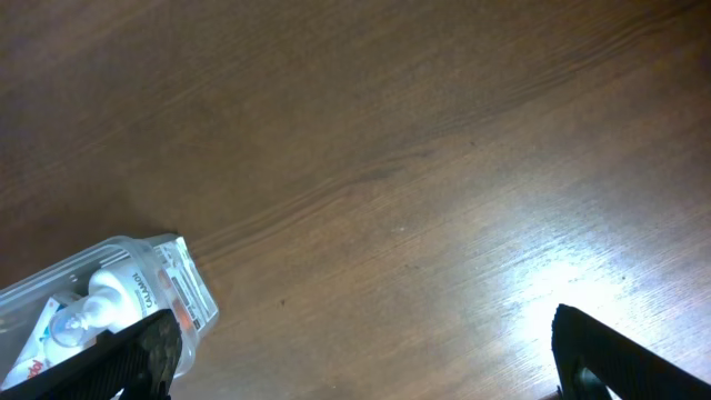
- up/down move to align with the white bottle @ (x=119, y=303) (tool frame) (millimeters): down 133
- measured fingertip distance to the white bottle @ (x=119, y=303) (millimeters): 288
